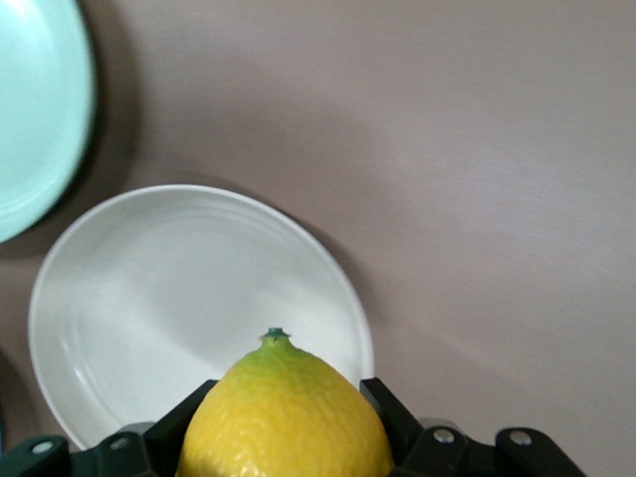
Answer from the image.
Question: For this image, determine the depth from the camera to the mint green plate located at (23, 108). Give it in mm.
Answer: 244mm

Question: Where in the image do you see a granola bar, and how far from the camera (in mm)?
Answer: This photo doesn't show any granola bar.

